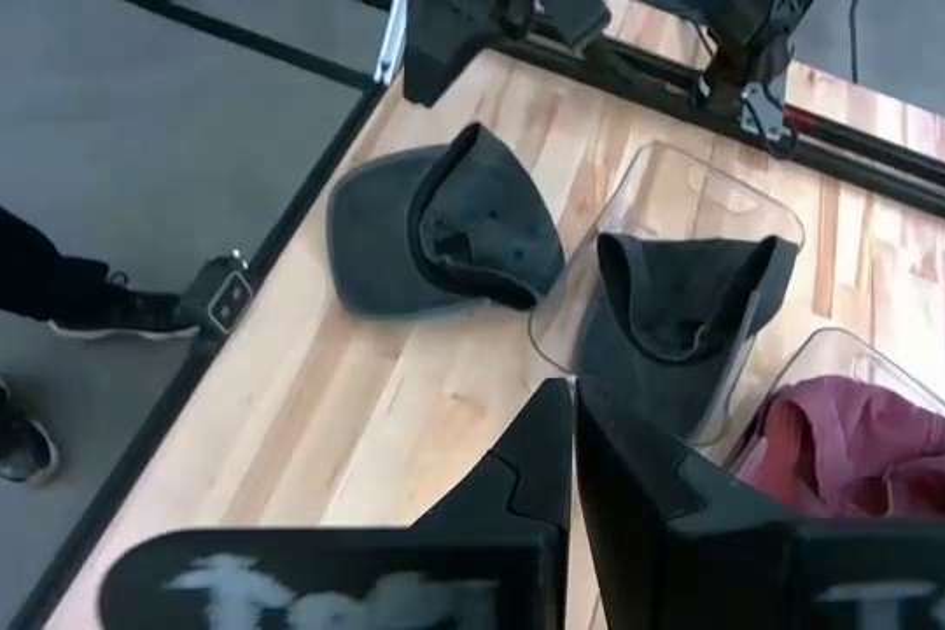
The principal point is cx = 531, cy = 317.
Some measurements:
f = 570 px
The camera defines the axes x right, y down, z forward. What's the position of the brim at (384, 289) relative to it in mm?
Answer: -131, -22, 524
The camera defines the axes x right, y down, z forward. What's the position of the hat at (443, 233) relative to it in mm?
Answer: -82, -79, 560
